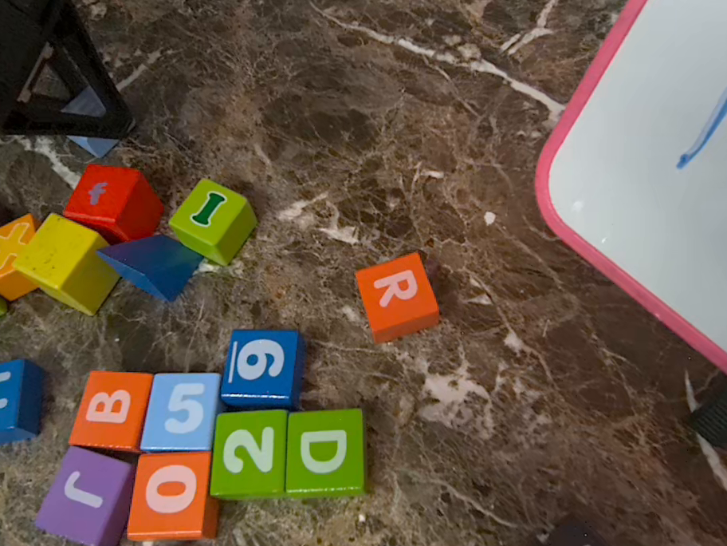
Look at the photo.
- Jaw opening for the purple block near <86, 508>, in cm? Answer in a sentence.
- Width-wise, the purple block near <86, 508> comes in at 3 cm.
- The purple block near <86, 508> — depth, in cm? Answer in a sentence.
- The purple block near <86, 508> lies at roughly 21 cm from the camera.
